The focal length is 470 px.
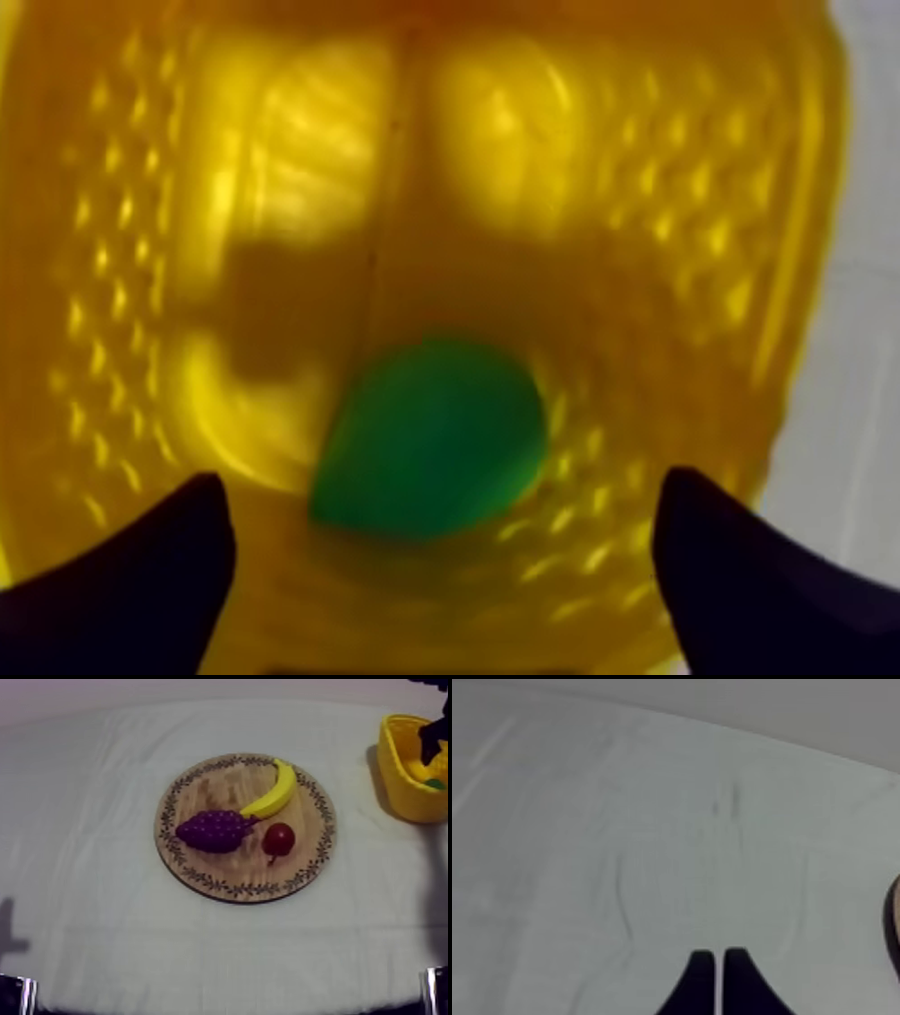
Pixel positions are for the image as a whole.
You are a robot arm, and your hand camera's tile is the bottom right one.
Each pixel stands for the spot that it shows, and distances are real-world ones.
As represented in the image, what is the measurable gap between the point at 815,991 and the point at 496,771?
1.267ft

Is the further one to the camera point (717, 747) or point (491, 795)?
point (717, 747)

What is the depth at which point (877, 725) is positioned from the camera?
2.104 feet

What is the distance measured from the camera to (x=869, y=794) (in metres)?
0.592

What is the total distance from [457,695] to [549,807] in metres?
0.311

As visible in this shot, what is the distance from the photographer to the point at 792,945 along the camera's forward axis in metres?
0.372

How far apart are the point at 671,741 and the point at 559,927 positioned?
328mm

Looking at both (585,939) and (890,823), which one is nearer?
(585,939)

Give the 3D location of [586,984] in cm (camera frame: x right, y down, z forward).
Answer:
(-6.3, 9.5, 31.3)

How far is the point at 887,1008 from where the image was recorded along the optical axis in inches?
13.09

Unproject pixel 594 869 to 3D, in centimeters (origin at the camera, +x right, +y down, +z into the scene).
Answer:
(-7.1, 1.9, 39.8)

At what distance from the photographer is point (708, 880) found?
0.412 meters

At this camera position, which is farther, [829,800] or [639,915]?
[829,800]

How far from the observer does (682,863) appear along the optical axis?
0.422 meters

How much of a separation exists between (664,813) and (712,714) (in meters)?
0.257

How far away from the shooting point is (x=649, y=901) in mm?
382

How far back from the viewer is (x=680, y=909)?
1.252 ft

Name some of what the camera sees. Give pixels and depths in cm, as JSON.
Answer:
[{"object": "grey-white cloth", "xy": [612, 841], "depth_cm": 42.8}, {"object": "pale wall", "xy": [791, 685], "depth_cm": 62.6}]
